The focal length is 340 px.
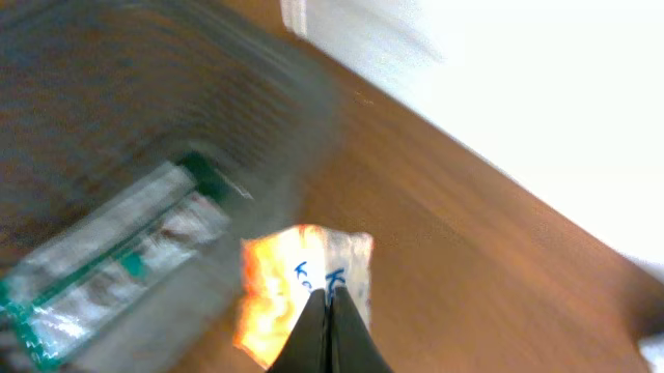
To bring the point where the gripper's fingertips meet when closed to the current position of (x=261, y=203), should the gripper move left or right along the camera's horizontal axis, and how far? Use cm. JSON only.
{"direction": "left", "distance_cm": 10.2}

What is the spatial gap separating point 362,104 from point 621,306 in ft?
1.696

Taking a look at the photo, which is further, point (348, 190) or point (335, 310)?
point (348, 190)

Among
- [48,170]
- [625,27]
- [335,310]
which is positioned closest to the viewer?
[335,310]

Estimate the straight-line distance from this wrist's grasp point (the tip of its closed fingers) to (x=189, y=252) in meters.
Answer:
0.398

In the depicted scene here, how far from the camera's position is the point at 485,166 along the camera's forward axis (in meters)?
0.588

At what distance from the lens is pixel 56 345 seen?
38.0 cm

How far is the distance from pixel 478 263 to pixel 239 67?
1.706ft

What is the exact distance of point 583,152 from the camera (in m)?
0.465

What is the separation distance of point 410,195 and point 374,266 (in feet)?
0.446

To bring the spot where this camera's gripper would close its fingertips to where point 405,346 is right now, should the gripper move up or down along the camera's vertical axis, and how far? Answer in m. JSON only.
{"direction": "down", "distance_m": 0.178}

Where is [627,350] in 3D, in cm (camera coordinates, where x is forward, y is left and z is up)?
(46.2, -40.6, -22.6)

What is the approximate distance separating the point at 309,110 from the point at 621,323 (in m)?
0.582

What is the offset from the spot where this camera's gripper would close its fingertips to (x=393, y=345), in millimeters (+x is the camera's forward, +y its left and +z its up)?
(350, -81, -176)

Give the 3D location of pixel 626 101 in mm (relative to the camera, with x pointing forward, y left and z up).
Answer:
(391, -344, 102)

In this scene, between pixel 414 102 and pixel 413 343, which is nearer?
pixel 413 343

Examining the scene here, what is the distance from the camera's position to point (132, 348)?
0.392 metres

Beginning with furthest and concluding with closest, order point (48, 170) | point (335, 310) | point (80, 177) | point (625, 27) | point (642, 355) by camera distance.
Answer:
1. point (642, 355)
2. point (80, 177)
3. point (48, 170)
4. point (625, 27)
5. point (335, 310)

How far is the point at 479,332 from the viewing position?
460 millimetres

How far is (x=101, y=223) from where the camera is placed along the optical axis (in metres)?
0.442

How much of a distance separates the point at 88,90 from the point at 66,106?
36 millimetres

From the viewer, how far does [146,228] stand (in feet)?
1.453

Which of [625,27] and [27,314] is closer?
[625,27]

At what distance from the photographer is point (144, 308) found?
0.411 metres

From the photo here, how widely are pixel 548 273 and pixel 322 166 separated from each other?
38.7 cm

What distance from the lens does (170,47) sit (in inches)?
21.20

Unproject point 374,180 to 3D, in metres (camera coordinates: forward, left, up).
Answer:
(0.559, -0.067, 0.011)
